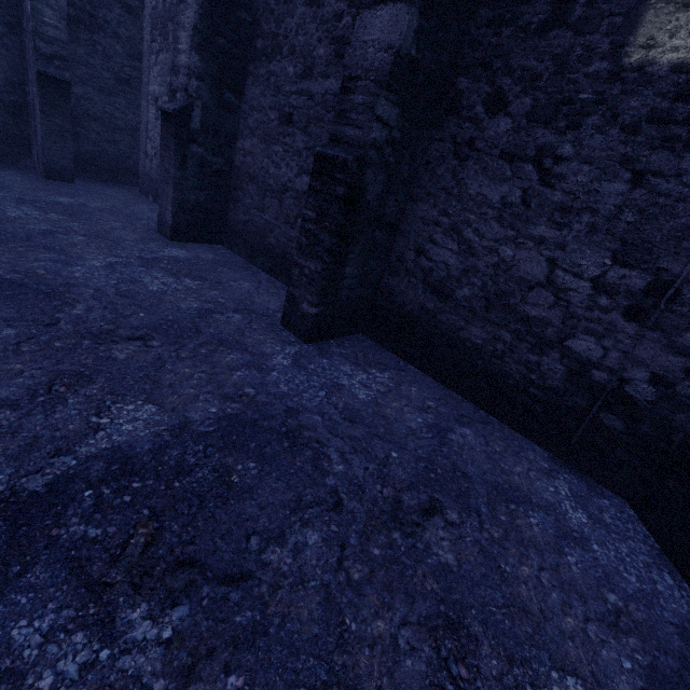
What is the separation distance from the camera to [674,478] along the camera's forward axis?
319 centimetres

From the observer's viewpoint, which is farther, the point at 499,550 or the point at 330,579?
the point at 499,550

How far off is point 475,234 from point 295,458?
10.8ft

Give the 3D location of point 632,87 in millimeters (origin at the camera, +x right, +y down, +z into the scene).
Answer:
(2578, -2307, 3096)

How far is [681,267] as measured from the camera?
3.06 m

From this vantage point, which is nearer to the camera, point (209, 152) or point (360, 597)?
point (360, 597)

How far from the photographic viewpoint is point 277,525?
7.41 feet

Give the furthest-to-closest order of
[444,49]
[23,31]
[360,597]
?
[23,31] > [444,49] > [360,597]

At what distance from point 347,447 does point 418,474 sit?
67 cm

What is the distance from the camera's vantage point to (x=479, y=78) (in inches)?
153

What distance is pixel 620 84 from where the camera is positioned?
3.14 meters

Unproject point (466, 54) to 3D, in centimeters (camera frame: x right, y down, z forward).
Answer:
(138, -331, 394)

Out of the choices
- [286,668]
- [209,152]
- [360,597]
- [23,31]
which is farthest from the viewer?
[23,31]

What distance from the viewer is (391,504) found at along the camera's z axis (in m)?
2.69

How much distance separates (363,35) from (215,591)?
4890 millimetres

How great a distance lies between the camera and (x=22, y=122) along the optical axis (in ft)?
28.0

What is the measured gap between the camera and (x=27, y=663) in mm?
1420

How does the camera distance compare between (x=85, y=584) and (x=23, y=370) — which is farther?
(x=23, y=370)

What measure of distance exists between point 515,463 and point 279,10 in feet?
24.8

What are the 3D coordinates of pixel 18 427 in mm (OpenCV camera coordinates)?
(-2225, 563, 2354)

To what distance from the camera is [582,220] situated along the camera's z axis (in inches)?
137

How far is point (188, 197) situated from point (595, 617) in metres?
8.08

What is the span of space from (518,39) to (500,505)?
15.2 ft
